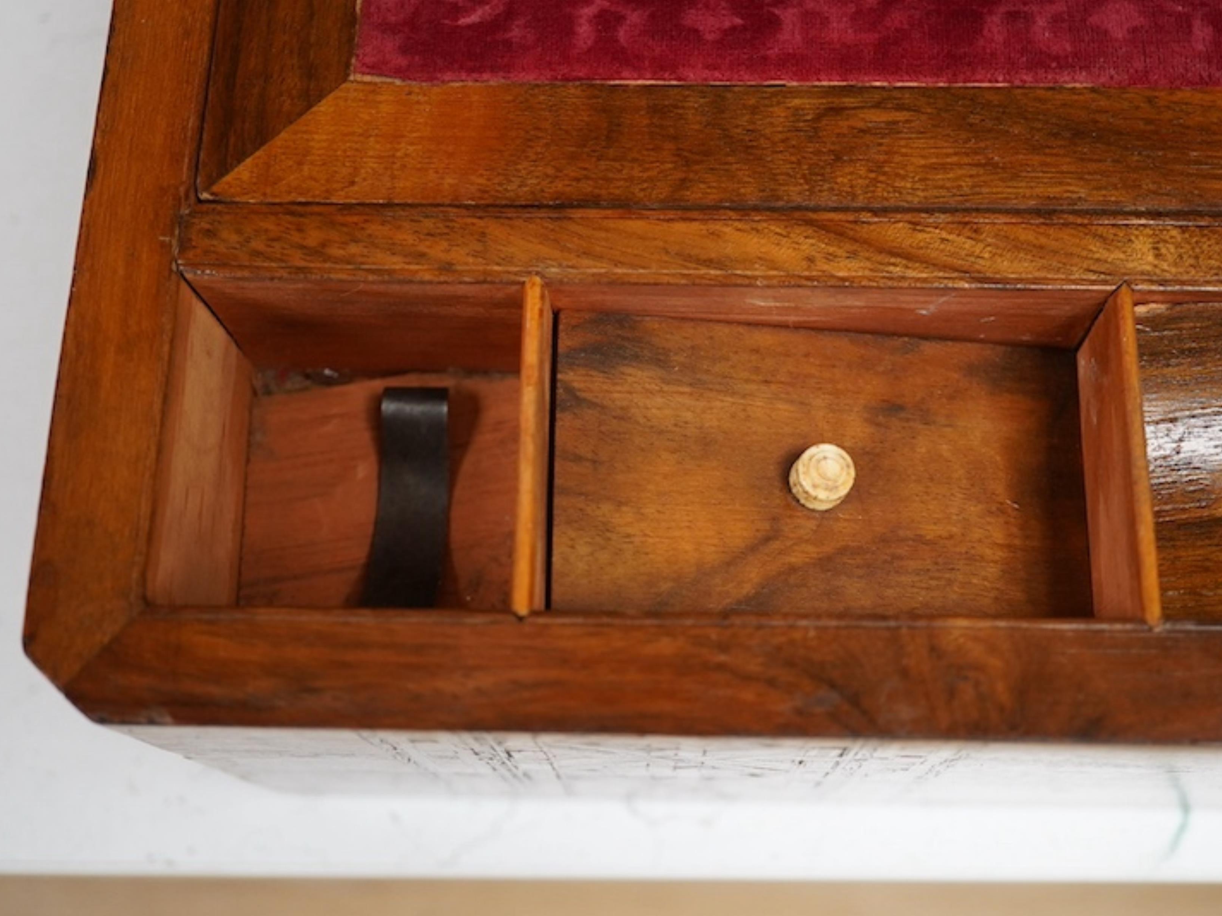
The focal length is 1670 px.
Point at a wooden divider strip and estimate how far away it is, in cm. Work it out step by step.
Location: (1117, 468)
Edges: (1107, 301), (1126, 619)
Apparent size = √((1126 - 1107)² + (619 - 301)²) = 319 px
Real size ≈ 4.8 cm
Depth = focal length · real size / apparent size = 1670 · 4.8 / 319 = 25.1 cm
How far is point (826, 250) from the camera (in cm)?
25.5
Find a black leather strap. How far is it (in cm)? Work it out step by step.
Location: (409, 500)
Edges: (402, 606), (417, 389)
Apparent size = √((417 - 402)² + (606 - 389)²) = 218 px
Real size ≈ 3.6 cm
Depth = focal length · real size / apparent size = 1670 · 3.6 / 218 = 27.6 cm
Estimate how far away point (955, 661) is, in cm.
23.6
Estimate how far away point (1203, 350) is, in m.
0.260
